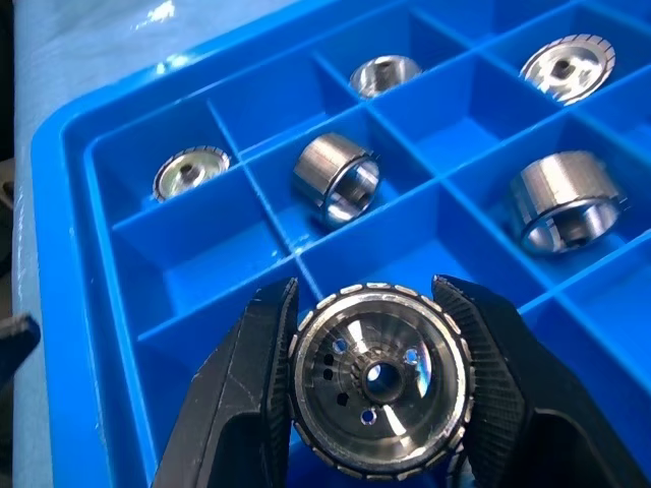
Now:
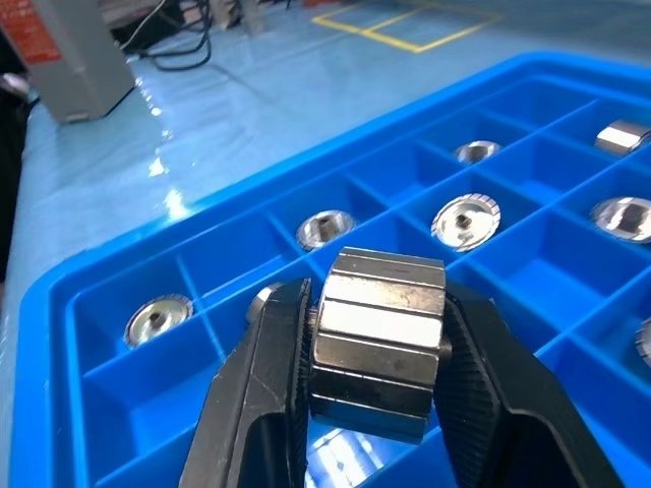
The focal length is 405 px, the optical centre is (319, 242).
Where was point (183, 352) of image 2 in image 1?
[221, 209]
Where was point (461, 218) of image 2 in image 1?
[561, 64]
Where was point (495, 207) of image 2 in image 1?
[610, 51]
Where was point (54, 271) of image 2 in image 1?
[65, 111]
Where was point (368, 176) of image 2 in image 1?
[439, 13]
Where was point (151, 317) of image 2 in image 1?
[181, 170]
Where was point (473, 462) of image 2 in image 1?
on the gripper
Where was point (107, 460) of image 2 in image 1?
[146, 316]
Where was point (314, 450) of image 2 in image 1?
hidden
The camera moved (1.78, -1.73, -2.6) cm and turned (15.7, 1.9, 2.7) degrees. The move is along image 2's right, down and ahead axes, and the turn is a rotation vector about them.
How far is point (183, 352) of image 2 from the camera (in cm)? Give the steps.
Same point in image 1: (221, 209)
Lens distortion: small
Corrected for the turn = (221, 209) rotated by (-15.7, -1.9, -2.7) degrees = (206, 326)
Disparity in y = 326 − 352 = -26 px
Pixels from centre = 326 − 242 = 84 px
Depth = (focal length × move down − pixels from centre × move ahead) / disparity = (405 × (-1.73) − 84 × (-2.6)) / (-26) = (-700.65 − (-218.4)) / (-26) = -482.25 / (-26) = 18.5 cm
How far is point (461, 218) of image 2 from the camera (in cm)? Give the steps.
Same point in image 1: (561, 64)
Lens distortion: small
Corrected for the turn = (561, 64) rotated by (-15.7, -1.9, -2.7) degrees = (520, 177)
Disparity in x = 520 − 461 = 59 px
Pixels from centre = 520 − 319 = 201 px
Depth = (focal length × move right − pixels from centre × move ahead) / disparity = (405 × 1.78 − 201 × (-2.6)) / 59 = (720.9 − (-522.6)) / 59 = 1243.5 / 59 = 21.1 cm
